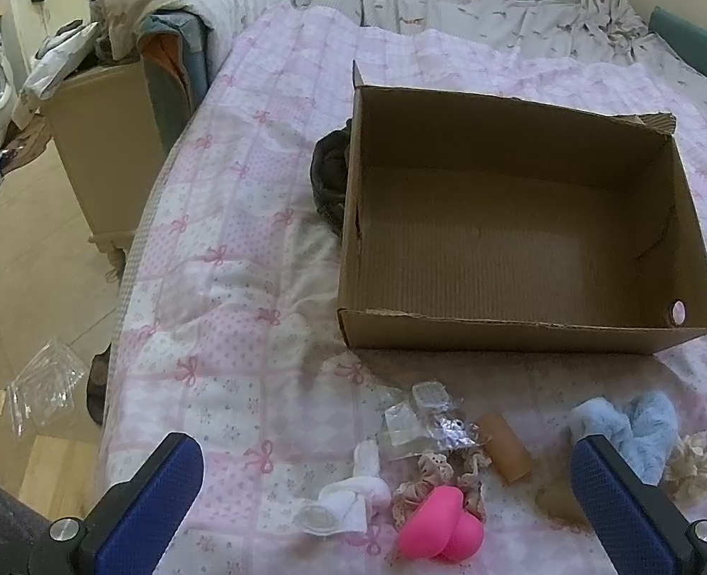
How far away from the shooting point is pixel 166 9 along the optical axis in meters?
0.486

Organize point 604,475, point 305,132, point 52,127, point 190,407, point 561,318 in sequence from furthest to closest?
point 52,127, point 305,132, point 561,318, point 190,407, point 604,475

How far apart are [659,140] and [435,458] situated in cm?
33.3

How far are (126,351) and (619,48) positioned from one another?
1616mm

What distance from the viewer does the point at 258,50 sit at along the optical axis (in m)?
0.647

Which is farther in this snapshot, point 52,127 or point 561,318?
point 52,127

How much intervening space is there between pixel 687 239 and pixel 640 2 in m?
1.724

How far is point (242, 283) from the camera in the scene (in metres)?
0.382

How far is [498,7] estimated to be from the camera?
3.966ft

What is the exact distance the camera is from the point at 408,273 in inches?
14.52

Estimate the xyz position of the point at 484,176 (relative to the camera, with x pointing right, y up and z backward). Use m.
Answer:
(0.126, 0.109, -0.403)

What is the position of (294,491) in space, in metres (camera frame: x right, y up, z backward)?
(-0.039, -0.127, -0.252)

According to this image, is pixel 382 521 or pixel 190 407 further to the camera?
pixel 190 407

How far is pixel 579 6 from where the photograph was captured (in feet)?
4.177

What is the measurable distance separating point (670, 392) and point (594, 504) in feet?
0.909

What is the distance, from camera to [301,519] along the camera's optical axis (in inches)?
9.05

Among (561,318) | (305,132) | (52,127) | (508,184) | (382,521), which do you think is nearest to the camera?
(382,521)

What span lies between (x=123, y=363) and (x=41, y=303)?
102.5 centimetres

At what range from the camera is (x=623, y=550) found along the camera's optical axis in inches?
2.64

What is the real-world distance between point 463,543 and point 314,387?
0.484 feet

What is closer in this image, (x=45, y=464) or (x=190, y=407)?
(x=190, y=407)

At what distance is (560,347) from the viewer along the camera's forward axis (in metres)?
0.296

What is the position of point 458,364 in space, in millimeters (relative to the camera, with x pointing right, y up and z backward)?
(78, -57, -316)
